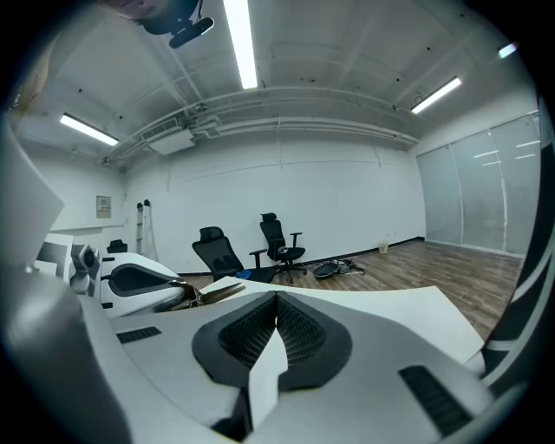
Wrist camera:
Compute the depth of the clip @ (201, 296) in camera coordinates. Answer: 0.16 metres
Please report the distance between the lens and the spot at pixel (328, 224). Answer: 2.56 metres
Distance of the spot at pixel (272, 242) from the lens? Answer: 2.01 metres
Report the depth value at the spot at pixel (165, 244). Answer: 2.39 metres
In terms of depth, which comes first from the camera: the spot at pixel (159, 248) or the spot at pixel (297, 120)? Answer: the spot at pixel (297, 120)
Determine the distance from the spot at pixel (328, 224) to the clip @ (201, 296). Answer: 2.65 metres
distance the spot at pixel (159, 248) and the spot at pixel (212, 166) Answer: 2.22 metres
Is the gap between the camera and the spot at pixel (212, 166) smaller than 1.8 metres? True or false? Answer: false
